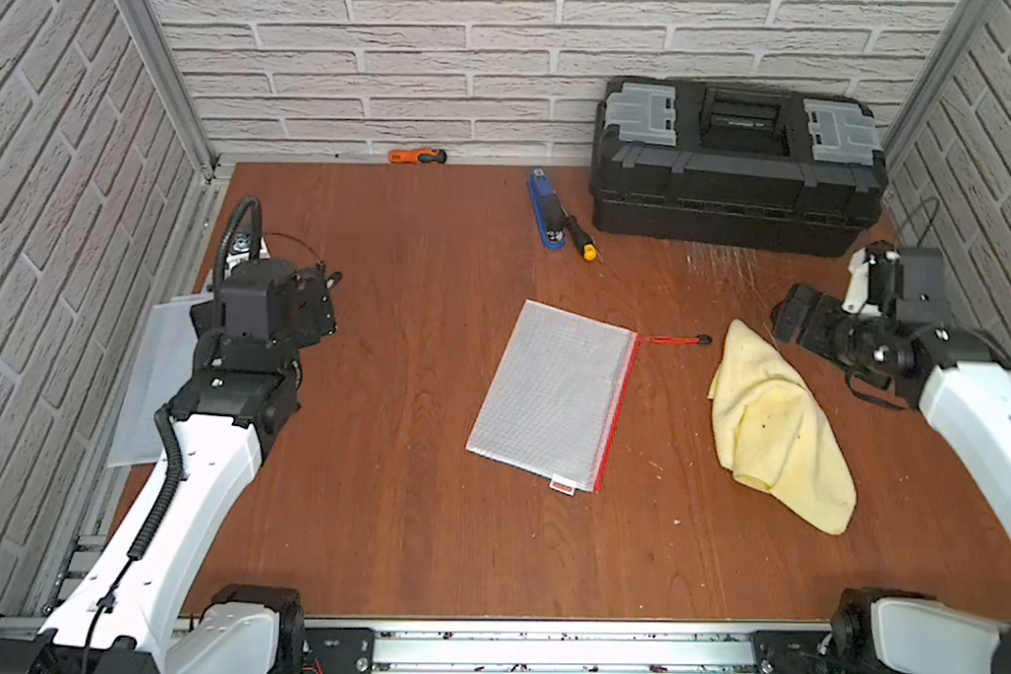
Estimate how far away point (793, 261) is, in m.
1.10
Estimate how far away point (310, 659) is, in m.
0.75
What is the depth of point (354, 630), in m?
0.77
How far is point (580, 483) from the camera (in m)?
0.88
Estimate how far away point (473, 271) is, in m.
1.09
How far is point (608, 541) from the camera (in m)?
0.84
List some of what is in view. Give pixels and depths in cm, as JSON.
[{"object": "black plastic toolbox", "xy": [725, 170], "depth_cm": 99.6}, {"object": "black yellow screwdriver", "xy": [579, 236], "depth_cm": 111.4}, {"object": "blue tool", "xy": [551, 218], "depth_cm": 108.9}]
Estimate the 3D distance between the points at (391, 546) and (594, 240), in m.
0.53
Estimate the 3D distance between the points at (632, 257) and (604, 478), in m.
0.36
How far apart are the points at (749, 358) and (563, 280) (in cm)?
28.8
